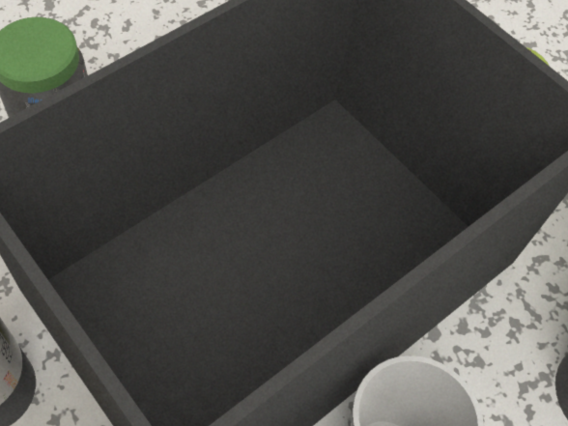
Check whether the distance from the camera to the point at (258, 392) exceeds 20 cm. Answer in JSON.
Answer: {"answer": true}
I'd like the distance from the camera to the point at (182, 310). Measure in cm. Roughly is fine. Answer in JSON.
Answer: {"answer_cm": 51}
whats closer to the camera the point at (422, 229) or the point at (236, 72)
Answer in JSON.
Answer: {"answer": "point at (236, 72)"}
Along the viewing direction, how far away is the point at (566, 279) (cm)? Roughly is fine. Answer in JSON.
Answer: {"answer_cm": 55}
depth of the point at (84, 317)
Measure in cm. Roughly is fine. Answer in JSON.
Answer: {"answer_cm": 50}
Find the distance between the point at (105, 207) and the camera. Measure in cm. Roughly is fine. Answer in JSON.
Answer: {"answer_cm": 50}
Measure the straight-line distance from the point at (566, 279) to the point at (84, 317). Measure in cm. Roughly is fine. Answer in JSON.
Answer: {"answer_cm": 35}
